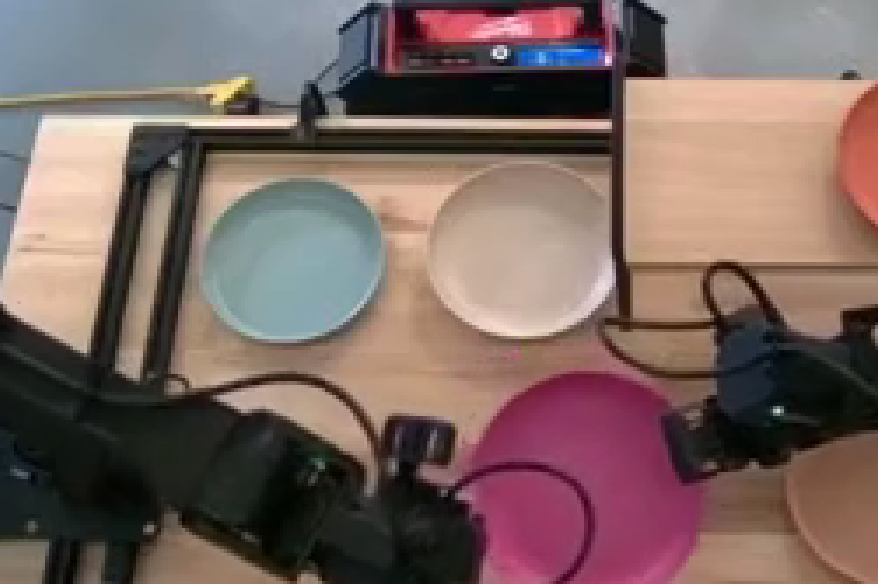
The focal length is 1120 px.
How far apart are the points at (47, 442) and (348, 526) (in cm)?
35.9
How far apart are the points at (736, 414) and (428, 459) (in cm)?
23.4
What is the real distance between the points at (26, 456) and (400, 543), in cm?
42.7
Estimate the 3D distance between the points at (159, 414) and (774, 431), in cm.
42.1
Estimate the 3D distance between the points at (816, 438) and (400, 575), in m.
0.321
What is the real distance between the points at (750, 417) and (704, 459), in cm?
5.6
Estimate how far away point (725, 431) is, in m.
0.819
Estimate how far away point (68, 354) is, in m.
0.634
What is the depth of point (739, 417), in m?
0.834
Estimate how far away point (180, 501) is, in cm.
61.4
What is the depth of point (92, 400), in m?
0.629
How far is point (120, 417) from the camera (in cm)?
62.9
